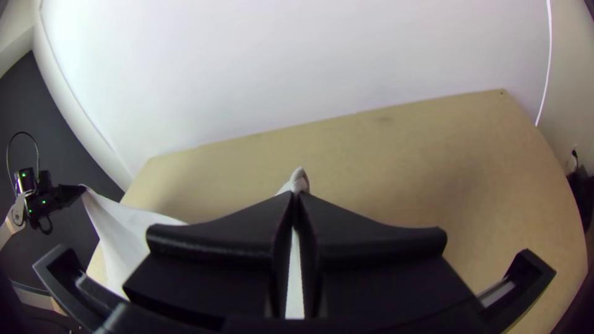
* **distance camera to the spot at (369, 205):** 26.2 cm
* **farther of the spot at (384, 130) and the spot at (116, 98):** the spot at (116, 98)
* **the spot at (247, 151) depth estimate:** 47.1 cm
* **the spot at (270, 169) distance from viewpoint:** 39.6 cm
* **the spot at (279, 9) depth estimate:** 34.7 cm
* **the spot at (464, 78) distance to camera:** 34.9 cm
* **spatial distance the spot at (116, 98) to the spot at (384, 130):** 87.1 cm
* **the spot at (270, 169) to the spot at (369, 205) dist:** 20.0 cm
